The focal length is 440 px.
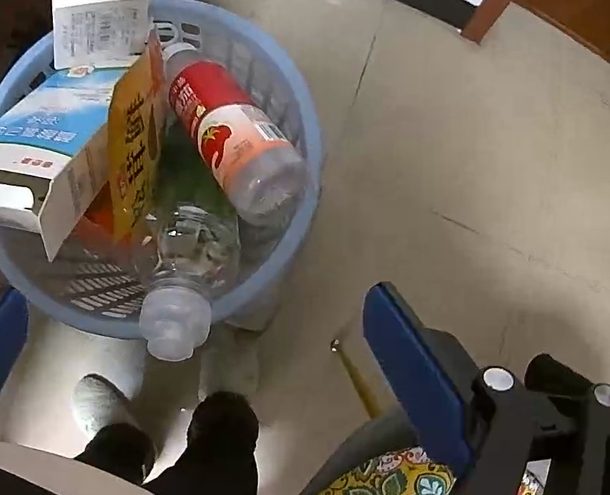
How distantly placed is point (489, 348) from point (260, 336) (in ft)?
1.840

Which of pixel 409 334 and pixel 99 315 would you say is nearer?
pixel 409 334

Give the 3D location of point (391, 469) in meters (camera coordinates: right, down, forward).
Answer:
(0.122, 0.279, 0.497)

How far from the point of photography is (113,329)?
0.846ft

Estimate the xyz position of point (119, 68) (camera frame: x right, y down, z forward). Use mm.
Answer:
(-136, -134, 287)

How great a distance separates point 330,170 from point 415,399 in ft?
3.039

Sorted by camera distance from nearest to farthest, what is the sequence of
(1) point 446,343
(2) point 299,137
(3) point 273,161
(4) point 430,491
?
(1) point 446,343
(3) point 273,161
(2) point 299,137
(4) point 430,491

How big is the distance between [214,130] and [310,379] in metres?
0.775

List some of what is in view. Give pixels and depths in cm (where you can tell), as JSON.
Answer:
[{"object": "blue-and-white carton", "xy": [43, 131], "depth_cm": 20.9}, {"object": "red-labelled bottle", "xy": [222, 131], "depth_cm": 26.0}, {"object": "round blue basket", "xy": [301, 116], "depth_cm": 29.3}, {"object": "clear bottle", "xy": [183, 272]}, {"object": "yellow packet", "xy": [136, 136], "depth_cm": 22.9}]

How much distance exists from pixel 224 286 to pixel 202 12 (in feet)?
0.680

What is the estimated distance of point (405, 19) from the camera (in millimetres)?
1068

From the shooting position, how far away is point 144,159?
248mm

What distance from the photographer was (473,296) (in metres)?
1.013

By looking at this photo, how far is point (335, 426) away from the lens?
940mm

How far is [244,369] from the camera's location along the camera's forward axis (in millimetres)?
893

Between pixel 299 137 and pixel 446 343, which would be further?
pixel 299 137

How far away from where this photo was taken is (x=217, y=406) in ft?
2.668

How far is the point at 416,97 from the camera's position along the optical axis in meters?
1.045
